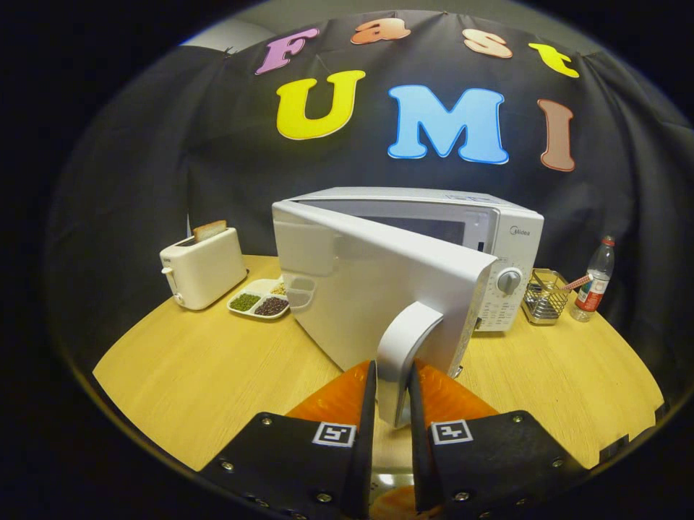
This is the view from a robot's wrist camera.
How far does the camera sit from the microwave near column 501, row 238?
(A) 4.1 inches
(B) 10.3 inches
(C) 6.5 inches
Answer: (B) 10.3 inches
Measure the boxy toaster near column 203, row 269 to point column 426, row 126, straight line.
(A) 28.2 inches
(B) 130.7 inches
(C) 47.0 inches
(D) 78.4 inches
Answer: (A) 28.2 inches
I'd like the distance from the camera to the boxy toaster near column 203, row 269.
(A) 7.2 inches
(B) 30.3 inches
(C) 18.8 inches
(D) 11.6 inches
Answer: (C) 18.8 inches
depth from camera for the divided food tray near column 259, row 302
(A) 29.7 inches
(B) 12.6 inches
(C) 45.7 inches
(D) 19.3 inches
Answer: (D) 19.3 inches
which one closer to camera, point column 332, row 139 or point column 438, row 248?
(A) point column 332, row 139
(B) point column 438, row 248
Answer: (B) point column 438, row 248
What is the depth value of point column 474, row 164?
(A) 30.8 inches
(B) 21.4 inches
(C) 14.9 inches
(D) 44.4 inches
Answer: (B) 21.4 inches
